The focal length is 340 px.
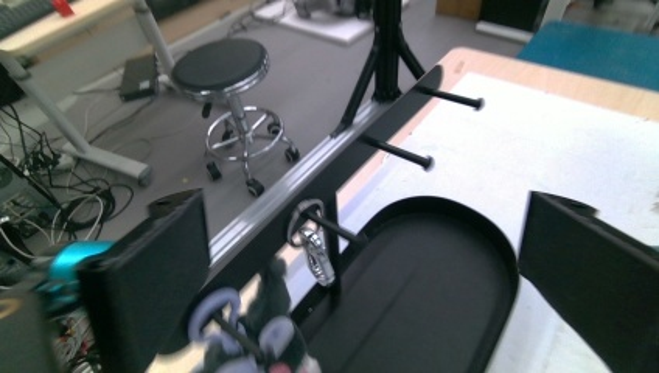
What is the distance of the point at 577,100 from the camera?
0.529 metres

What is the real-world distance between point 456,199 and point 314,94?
1442mm

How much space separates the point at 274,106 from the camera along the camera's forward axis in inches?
66.92

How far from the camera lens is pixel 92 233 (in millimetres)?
1262

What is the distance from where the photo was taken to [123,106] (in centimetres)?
185.8

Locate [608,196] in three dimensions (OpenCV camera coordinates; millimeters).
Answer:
(321, 12, 386)

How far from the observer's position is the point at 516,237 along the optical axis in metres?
0.363

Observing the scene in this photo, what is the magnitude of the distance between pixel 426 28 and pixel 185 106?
4.976 ft

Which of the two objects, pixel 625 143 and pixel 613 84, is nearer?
pixel 625 143

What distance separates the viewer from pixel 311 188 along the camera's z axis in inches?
7.20

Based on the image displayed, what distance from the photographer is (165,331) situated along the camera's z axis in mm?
68

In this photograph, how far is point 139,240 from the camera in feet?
0.202

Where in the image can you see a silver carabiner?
(316, 250)

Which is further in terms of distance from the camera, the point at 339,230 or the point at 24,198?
the point at 24,198

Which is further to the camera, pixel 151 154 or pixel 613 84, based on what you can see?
pixel 151 154

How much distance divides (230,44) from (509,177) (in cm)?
106.4

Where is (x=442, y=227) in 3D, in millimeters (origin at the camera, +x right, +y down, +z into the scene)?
(126, 46, 378)

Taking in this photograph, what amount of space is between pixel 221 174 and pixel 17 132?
1.264 metres
